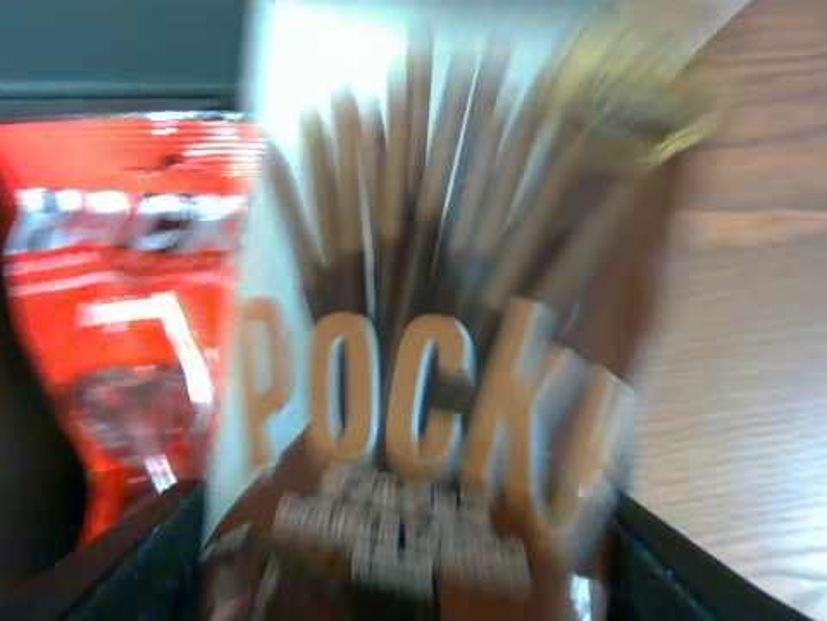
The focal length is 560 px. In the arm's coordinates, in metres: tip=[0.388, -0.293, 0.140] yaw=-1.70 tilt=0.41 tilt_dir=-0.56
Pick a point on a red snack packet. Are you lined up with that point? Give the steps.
Red snack packet: pixel (119, 188)
Where the gripper would land: (328, 360)
Error right in the image: about -0.064 m
Error up in the image: about 0.062 m
Image right, in the arm's axes = (cos(yaw), sin(yaw)) = (cos(-1.70), sin(-1.70)) = (-0.129, -0.992)
Image up, in the arm's axes = (-sin(yaw), cos(yaw)) = (0.992, -0.129)
Move = error right * image right + error up * image up = -0.064 * (-0.129, -0.992) + 0.062 * (0.992, -0.129) = (0.070, 0.055) m
Goal = tip + move = (0.388, -0.293) + (0.070, 0.055) = (0.458, -0.238) m
Length of the move = sqrt(0.070^2 + 0.055^2) = 0.089 m
Lined up (within 0.02 m)? 0.089 >= 0.02, so no
